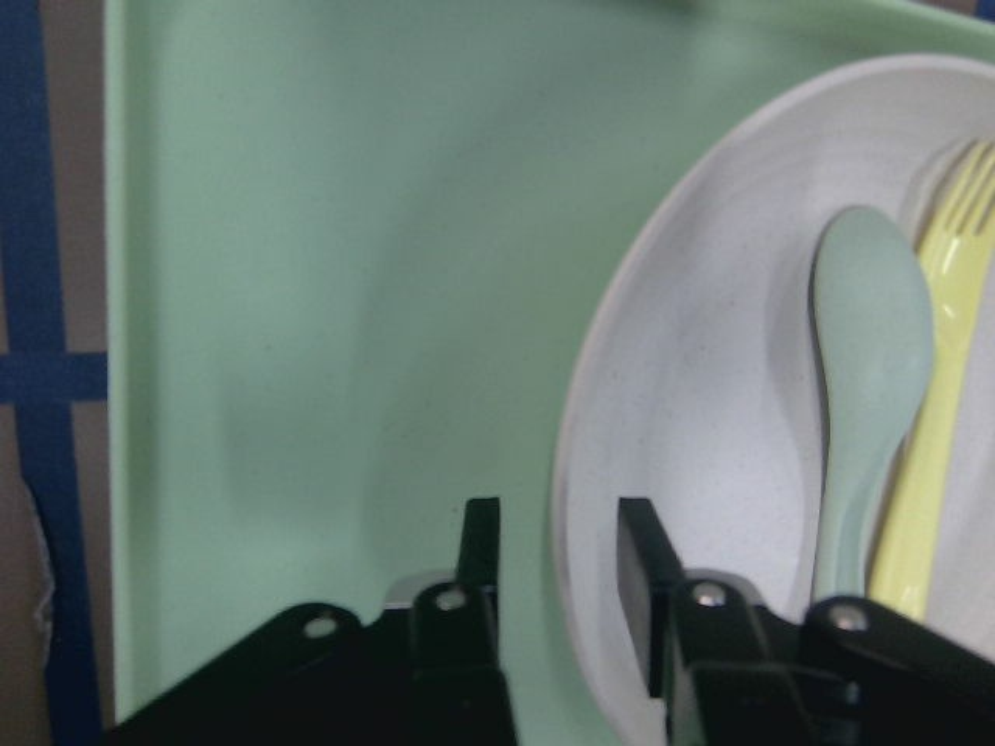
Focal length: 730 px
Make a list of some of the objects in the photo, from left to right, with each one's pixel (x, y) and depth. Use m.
- green tray: [363, 257]; 0.160 m
- white plate: [695, 386]; 0.190 m
- light green spoon: [871, 294]; 0.186 m
- yellow fork: [956, 246]; 0.200 m

